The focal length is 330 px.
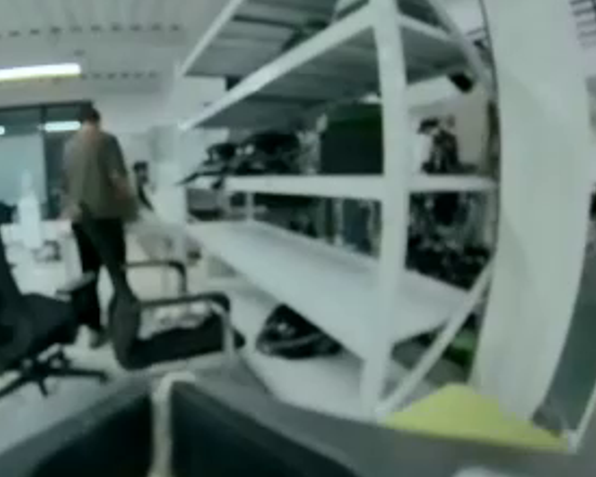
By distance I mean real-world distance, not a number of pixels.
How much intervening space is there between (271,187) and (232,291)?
4.603 ft

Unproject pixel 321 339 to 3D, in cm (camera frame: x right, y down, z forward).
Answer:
(12.7, 47.6, 160.8)

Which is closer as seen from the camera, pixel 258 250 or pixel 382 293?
pixel 382 293

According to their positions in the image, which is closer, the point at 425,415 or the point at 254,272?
the point at 425,415

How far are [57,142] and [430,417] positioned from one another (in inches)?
212.10

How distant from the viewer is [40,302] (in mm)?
1184

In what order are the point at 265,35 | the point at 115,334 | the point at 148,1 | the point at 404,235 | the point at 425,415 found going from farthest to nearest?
the point at 148,1 > the point at 265,35 > the point at 115,334 > the point at 404,235 > the point at 425,415

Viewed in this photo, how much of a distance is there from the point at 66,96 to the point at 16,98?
81.6 cm

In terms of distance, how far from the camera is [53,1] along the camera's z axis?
202.8cm

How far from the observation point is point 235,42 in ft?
5.721

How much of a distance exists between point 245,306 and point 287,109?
1.292 m

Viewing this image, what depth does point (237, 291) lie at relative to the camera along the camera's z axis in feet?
8.149

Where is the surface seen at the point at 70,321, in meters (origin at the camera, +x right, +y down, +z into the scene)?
(-0.887, 0.365, 1.077)

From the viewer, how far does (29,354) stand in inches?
35.74

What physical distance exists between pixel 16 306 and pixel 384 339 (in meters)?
1.201

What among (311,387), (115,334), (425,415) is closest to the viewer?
(425,415)

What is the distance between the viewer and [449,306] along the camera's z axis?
46.04 inches

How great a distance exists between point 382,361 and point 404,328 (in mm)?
158

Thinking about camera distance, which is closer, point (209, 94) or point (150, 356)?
point (150, 356)

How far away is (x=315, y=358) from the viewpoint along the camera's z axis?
1.599 metres

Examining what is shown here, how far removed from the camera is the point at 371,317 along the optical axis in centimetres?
108.1

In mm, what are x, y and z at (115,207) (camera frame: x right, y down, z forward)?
(-1099, -195, 1785)

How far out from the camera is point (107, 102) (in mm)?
4175
